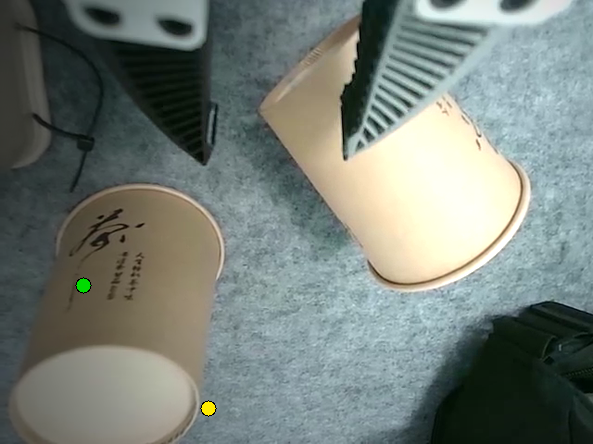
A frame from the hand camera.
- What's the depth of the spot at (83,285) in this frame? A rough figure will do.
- Seen from the camera, the spot at (83,285) lies at a depth of 6 inches.
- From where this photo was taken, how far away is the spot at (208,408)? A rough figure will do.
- The camera sees the spot at (208,408) at a depth of 11 inches.
